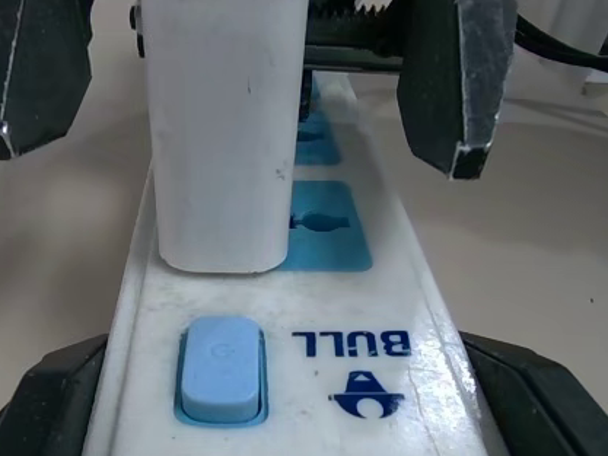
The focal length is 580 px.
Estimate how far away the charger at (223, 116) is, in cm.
8.6
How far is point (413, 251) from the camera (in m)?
0.109
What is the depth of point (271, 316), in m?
0.095
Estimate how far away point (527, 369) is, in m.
0.078
